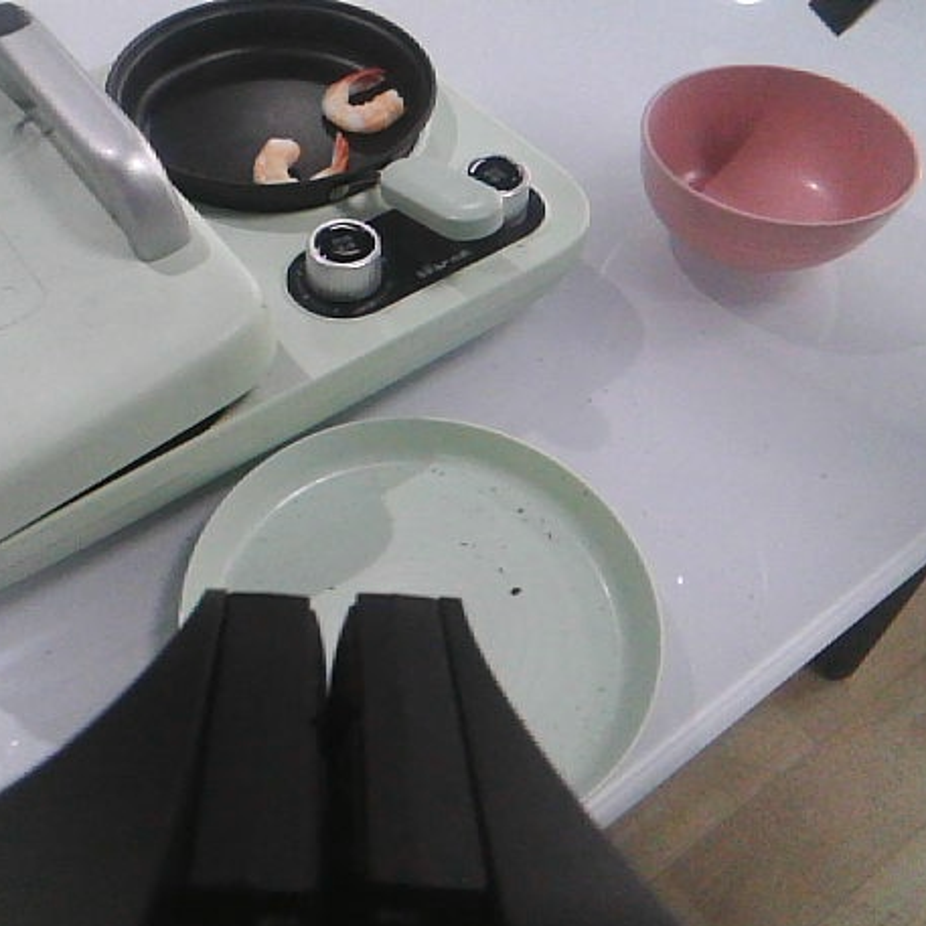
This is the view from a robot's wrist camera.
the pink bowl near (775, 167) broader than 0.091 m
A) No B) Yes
B
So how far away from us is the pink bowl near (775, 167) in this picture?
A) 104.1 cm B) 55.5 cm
B
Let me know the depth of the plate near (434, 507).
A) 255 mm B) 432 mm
B
